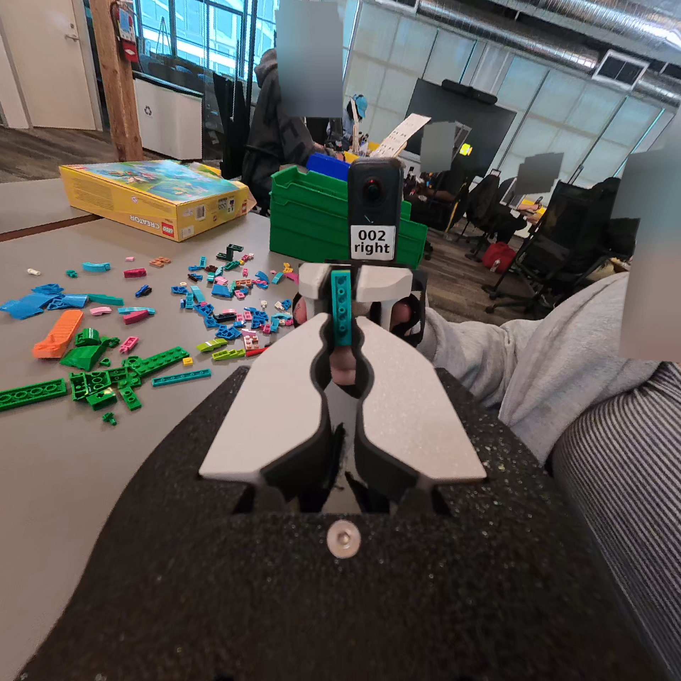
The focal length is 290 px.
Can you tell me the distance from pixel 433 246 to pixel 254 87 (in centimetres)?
307.5

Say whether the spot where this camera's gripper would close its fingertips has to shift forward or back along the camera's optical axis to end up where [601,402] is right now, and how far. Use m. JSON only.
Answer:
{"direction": "forward", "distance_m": 0.121}

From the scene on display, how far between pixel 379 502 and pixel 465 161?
18.854 ft

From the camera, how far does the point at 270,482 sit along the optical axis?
0.064 m

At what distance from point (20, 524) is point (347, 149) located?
3595 millimetres

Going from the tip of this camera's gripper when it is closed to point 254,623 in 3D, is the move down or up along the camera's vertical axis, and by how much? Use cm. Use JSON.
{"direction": "down", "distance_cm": 5.0}

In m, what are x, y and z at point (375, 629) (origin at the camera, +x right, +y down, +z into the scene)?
(0.005, 0.041, 0.040)

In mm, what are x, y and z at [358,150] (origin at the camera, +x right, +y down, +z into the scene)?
(181, -1886, 2838)

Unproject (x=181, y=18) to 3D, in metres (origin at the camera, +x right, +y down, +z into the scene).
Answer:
(-2.313, -4.686, 4.164)

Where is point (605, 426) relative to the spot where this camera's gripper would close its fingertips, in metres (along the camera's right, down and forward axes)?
(0.228, 0.084, 0.103)

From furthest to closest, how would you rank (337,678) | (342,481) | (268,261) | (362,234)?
(268,261)
(362,234)
(342,481)
(337,678)

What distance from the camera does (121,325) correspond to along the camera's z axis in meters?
0.300

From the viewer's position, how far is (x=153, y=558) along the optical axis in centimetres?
5.0

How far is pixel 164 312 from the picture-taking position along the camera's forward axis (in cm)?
33.4

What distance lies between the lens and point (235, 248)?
1.517ft

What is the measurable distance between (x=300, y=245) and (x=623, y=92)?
23.690 feet

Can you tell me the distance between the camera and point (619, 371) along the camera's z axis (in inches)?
9.85

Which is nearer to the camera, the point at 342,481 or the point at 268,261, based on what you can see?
the point at 342,481

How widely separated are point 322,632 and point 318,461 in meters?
0.034

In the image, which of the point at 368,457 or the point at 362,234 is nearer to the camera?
the point at 368,457

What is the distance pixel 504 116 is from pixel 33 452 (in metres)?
6.102

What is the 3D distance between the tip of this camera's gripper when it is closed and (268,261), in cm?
41.5

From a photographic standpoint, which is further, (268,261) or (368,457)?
(268,261)

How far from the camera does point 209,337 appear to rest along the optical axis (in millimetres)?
322

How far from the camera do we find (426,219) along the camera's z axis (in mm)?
3426

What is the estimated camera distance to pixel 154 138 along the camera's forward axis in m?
3.622

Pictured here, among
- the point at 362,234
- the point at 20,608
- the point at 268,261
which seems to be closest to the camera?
the point at 20,608
